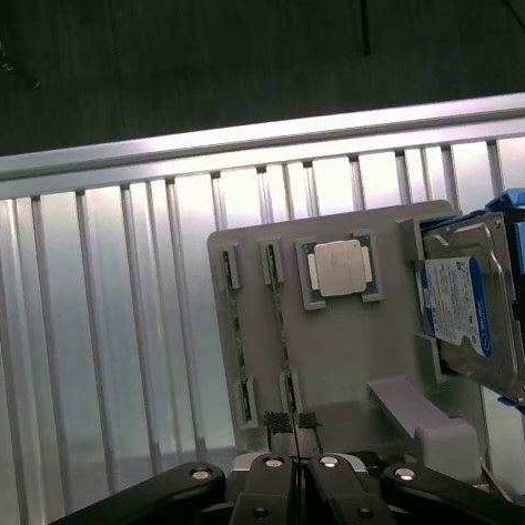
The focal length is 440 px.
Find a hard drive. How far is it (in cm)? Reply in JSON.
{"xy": [466, 315], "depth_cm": 27.3}
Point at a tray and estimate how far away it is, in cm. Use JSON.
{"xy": [361, 357], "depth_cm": 36.4}
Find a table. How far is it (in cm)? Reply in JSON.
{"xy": [50, 357], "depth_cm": 37.6}
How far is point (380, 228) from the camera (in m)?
0.37
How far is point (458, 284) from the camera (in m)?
0.28
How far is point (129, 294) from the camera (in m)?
0.38
